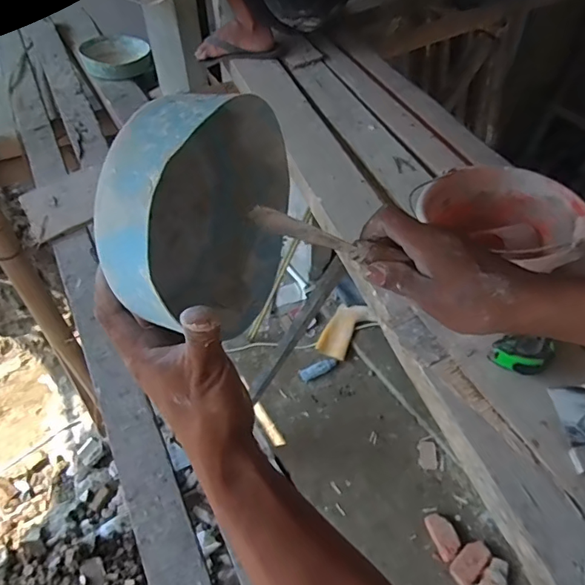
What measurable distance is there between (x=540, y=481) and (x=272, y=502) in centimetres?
47.4

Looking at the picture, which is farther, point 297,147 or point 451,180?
point 297,147

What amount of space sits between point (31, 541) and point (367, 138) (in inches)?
91.37

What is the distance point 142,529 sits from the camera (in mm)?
605

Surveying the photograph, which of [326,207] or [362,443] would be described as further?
[362,443]

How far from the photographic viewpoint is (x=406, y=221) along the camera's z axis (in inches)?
13.87

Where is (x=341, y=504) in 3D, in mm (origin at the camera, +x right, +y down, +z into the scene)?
(244, 1063, 2412)

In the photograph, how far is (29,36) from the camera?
1433mm

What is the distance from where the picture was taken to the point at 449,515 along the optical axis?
2343 mm

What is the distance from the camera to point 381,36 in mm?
1930

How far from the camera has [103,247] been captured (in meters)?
0.277

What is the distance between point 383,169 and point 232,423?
2.742 feet

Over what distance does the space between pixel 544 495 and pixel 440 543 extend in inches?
76.34

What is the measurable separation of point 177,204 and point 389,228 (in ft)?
0.508

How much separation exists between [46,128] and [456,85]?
5.132ft

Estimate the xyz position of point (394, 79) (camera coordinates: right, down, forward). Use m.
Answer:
(0.271, -0.566, 1.280)

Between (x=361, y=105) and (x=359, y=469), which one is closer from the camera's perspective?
(x=361, y=105)

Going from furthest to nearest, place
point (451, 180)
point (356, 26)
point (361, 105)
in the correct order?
point (356, 26) → point (361, 105) → point (451, 180)

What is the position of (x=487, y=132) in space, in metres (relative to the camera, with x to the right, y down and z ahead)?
(0.809, -0.666, 2.001)

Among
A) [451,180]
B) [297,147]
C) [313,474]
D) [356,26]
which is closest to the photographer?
[451,180]

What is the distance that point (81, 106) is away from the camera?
1.175 meters

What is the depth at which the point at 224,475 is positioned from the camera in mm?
300

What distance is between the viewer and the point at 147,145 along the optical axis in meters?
0.264
